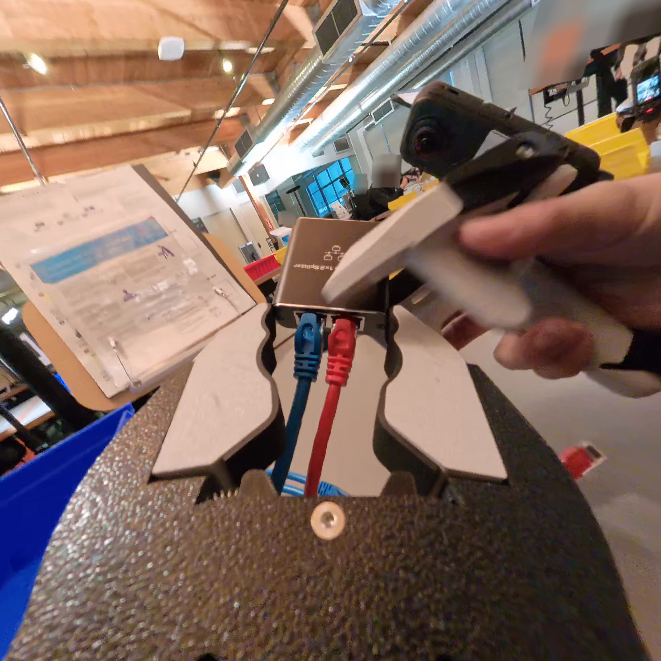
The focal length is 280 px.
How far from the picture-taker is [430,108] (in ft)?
0.549

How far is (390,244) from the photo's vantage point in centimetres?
9.8

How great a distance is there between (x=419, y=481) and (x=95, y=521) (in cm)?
6.7

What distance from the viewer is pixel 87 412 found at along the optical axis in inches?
29.44

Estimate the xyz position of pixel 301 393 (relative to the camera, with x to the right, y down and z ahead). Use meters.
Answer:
(-0.012, 0.026, 0.117)

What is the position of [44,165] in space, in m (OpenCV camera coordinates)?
(-4.090, -2.362, 3.967)

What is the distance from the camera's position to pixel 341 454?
273 mm

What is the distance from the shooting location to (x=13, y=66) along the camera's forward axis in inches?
107.00

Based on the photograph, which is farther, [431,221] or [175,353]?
[175,353]

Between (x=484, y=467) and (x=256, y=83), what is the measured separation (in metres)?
6.173

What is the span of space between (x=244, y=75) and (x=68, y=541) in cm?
479.6

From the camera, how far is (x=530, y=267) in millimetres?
123

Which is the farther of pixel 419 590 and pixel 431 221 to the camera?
pixel 431 221

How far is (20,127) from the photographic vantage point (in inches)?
118.88

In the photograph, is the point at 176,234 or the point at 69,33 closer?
the point at 176,234

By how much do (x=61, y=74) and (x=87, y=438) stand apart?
4.745 m

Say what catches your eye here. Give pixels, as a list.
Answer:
- blue cord [304,361]

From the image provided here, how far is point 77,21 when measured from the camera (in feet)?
7.693
